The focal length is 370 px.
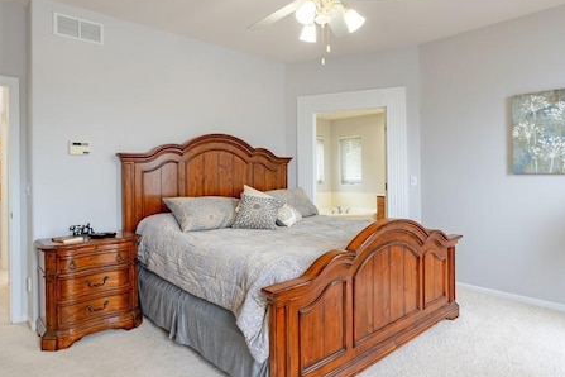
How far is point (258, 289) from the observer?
6.66 feet

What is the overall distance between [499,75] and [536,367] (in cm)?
267

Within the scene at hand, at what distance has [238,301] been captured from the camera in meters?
2.15

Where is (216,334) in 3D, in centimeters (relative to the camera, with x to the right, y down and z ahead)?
(-42, 93, 242)

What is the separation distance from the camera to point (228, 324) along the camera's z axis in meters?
2.33

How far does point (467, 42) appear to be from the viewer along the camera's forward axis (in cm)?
392

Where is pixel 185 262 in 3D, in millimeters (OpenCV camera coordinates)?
(-710, 533, 2708)

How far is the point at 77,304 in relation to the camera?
284 centimetres

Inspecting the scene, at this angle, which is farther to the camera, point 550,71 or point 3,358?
point 550,71

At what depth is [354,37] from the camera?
13.2ft

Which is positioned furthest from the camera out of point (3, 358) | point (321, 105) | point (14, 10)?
point (321, 105)

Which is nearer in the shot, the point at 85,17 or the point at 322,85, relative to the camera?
the point at 85,17

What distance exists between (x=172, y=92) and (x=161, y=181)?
3.17 ft

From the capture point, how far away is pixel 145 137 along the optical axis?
3.72 metres

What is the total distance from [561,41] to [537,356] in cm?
271

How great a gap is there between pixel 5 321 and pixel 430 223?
433 cm

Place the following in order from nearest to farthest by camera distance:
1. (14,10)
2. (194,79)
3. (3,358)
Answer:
(3,358) → (14,10) → (194,79)

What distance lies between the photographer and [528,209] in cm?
365

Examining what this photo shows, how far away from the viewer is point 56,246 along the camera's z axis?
108 inches

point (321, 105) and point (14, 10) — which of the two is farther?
point (321, 105)

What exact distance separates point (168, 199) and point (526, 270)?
3.55 metres

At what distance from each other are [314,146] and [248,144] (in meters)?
0.94

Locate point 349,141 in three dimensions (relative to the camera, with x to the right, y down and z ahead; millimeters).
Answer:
(1457, -1050, 8099)
